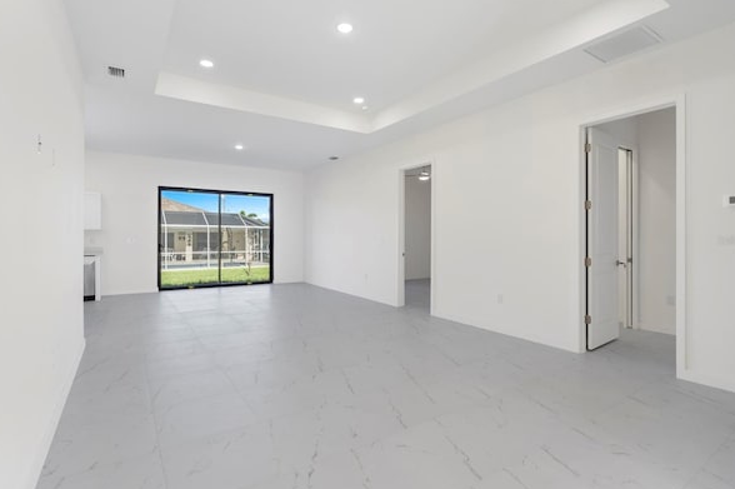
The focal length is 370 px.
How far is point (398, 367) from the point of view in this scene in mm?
3499

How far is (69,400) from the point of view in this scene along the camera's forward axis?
2.71 m

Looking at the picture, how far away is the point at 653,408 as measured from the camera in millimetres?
2719

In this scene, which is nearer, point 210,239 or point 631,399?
point 631,399

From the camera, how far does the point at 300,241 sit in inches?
385

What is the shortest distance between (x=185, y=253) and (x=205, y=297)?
6.87 feet

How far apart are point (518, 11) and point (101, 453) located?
14.3ft

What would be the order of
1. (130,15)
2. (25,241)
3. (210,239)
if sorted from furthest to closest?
(210,239), (130,15), (25,241)

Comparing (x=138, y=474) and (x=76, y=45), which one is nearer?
(x=138, y=474)

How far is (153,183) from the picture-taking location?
25.9ft

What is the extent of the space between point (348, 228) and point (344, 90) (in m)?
3.41

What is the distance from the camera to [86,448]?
2.12 metres

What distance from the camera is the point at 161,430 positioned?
2324mm

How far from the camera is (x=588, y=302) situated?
4023 mm

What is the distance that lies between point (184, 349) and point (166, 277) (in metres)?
5.43

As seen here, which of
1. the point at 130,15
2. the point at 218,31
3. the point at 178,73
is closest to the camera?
the point at 130,15

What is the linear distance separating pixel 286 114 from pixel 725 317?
5177 millimetres

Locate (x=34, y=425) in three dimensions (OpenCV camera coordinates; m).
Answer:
(-1.67, 0.91, 1.86)

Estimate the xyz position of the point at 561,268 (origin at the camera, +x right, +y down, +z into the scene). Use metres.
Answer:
(2.12, 0.26, 4.11)

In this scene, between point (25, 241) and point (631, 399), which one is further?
point (631, 399)

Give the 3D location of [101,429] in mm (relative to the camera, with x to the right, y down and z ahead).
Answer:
(-1669, 1161, 2333)

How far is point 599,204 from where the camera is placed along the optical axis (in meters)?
4.13

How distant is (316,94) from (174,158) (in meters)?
4.56
